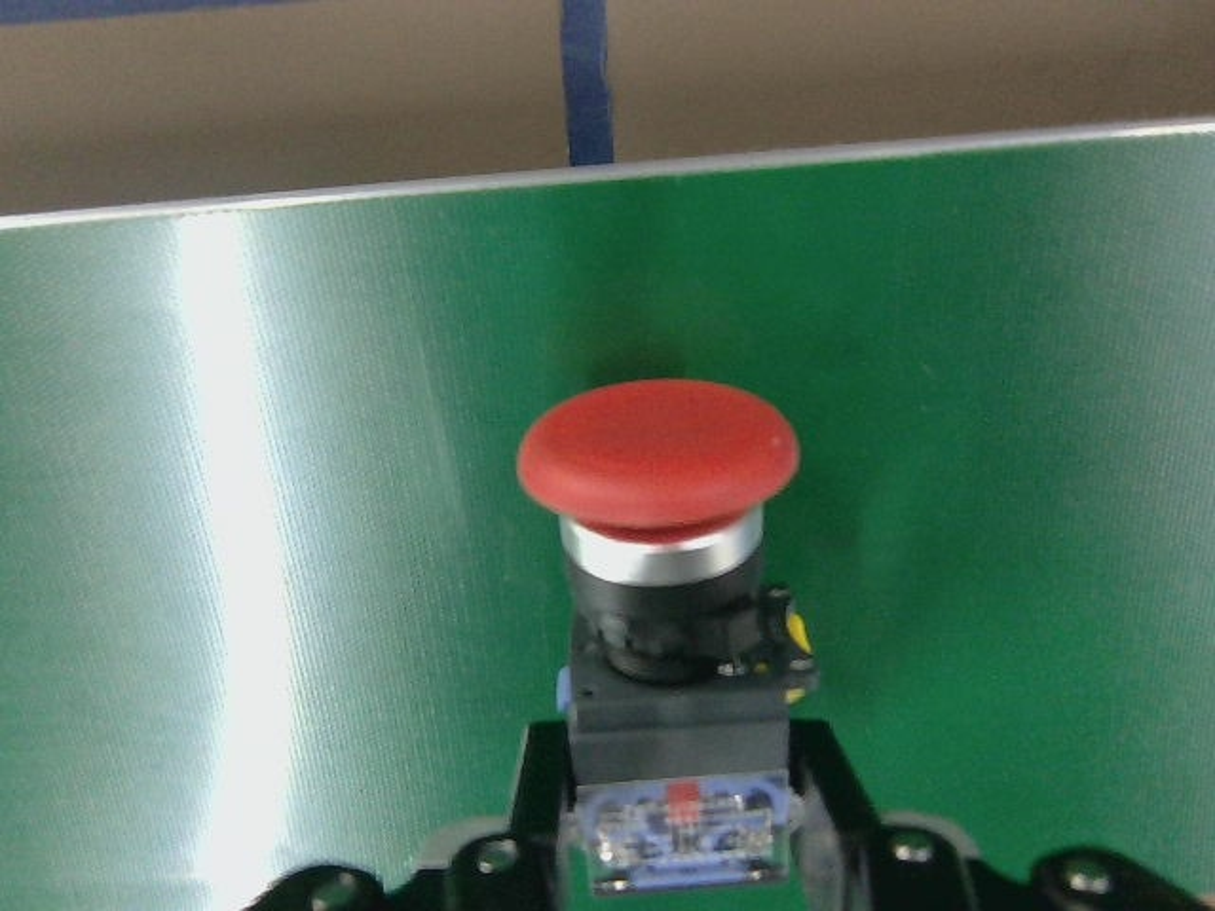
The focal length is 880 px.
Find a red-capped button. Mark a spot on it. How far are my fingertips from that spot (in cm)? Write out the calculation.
Where the fingertips would meet: pixel (676, 773), depth ~ 16.0 cm
Red-capped button: pixel (652, 456), depth ~ 12.2 cm
Forward = object depth - fingertip depth = 12.2 - 16.0 = -3.8 cm
Right of the fingertips ~ -0.6 cm
Down from the fingertips ~ -5.8 cm
Straight-line distance = sqrt(forward**2 + right**2 + down**2) = sqrt((-3.8)**2 + (-0.6)**2 + (-5.8)**2) = 7.0 cm
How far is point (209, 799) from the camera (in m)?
0.174
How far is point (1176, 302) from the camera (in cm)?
14.0
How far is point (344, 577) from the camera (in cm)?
15.8
